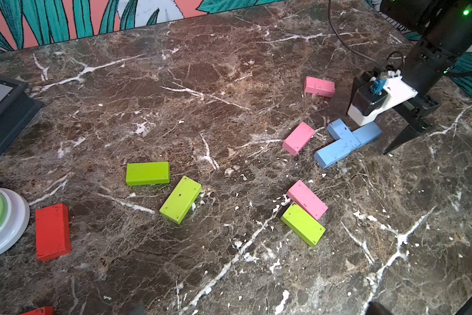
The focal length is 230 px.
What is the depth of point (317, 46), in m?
0.54
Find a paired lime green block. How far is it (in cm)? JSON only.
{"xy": [303, 224], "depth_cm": 33.0}
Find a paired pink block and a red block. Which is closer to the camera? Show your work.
Paired pink block: pixel (306, 199), depth ≈ 34.9 cm
Red block: pixel (53, 231), depth ≈ 28.0 cm
Depths: 28.0 < 34.9
Closer: red block
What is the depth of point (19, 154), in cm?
33.0
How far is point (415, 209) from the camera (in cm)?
38.7
